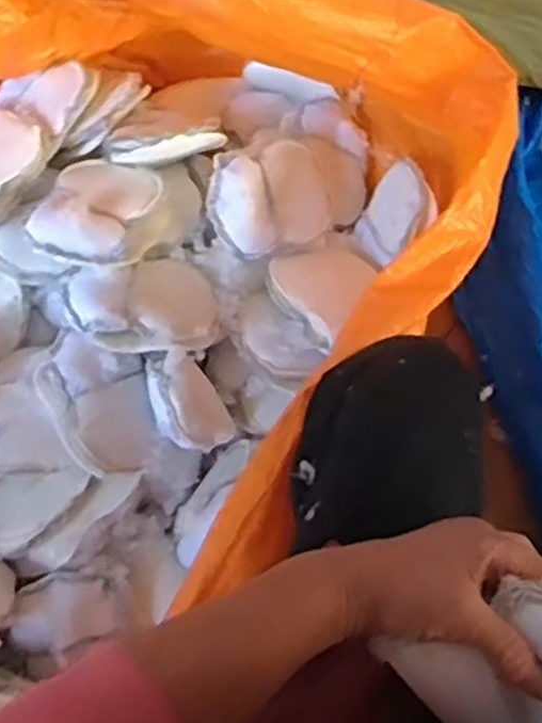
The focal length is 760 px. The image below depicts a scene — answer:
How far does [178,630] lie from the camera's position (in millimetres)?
401

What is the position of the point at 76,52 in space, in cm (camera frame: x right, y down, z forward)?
(-25.4, -40.5, 99.0)

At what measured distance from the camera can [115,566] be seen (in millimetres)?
886

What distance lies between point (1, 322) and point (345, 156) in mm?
497

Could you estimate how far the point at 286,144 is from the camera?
0.963 metres

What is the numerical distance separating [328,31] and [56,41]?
1.243ft

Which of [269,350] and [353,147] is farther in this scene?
[353,147]

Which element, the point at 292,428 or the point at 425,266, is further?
the point at 425,266

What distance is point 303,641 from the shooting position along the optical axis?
423mm

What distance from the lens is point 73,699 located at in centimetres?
37.3

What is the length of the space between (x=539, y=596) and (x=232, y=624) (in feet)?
0.536

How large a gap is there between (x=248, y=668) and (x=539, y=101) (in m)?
0.979

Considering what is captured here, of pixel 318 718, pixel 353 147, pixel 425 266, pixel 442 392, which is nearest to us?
pixel 318 718

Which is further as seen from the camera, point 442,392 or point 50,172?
point 50,172

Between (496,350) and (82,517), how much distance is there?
1.827 feet

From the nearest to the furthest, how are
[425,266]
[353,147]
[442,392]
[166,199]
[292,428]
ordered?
1. [442,392]
2. [292,428]
3. [425,266]
4. [166,199]
5. [353,147]

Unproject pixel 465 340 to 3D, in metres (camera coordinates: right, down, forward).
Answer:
(0.271, -0.030, 1.042)

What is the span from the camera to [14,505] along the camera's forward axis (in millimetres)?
921

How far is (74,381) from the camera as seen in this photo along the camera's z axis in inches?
34.10

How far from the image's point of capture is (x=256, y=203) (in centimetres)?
91.6

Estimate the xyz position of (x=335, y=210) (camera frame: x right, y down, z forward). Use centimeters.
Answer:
(8.9, -20.8, 103.2)

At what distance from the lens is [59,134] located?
950 mm

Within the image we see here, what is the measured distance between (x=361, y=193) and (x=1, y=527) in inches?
24.48
